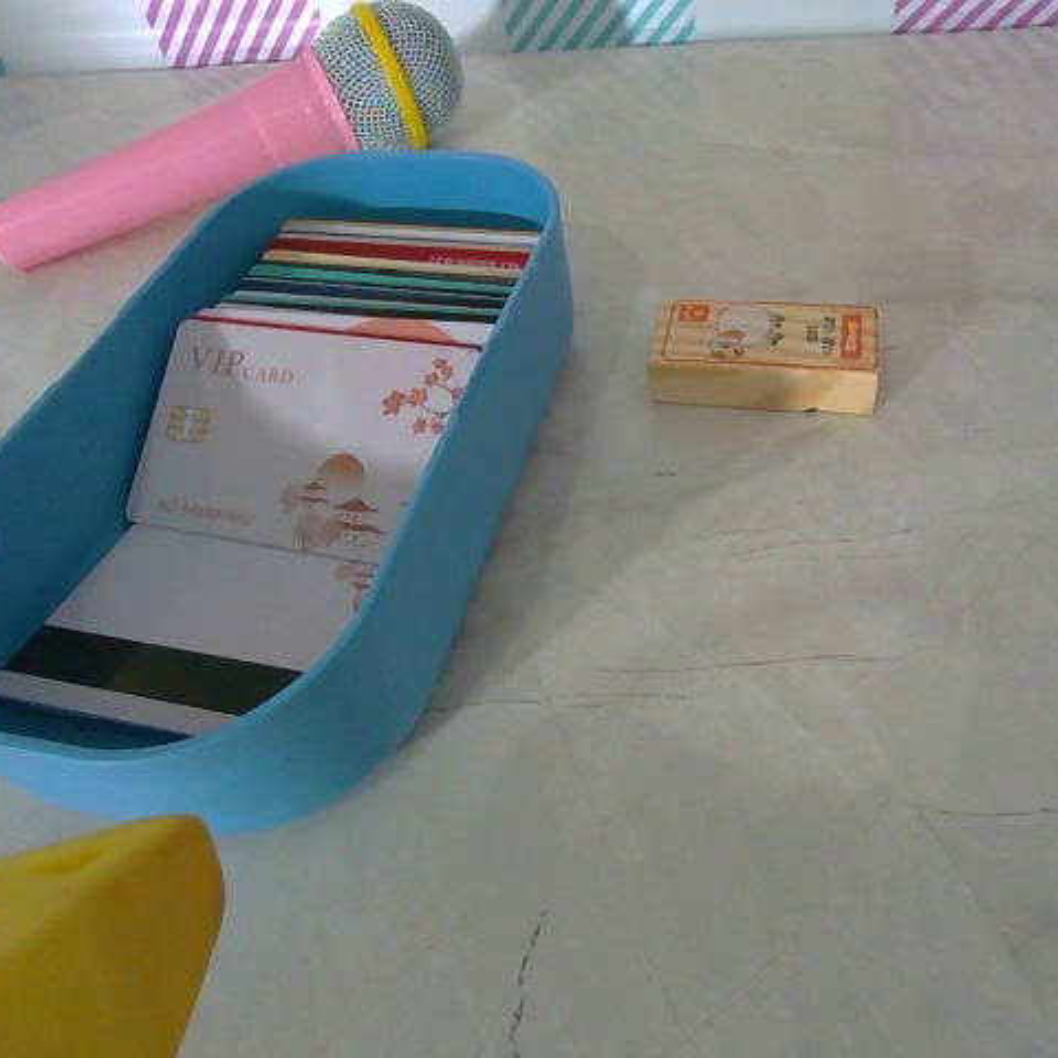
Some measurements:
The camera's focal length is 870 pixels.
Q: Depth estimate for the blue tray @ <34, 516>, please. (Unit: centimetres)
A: Maybe 19.4 centimetres.
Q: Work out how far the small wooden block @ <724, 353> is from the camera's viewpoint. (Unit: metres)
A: 0.234 metres.
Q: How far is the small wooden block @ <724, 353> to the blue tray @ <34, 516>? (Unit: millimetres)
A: About 171 millimetres.
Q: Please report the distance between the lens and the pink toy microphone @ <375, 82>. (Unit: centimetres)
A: 31.1 centimetres, roughly.
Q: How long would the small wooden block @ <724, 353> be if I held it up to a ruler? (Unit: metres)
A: Approximately 0.061 metres.
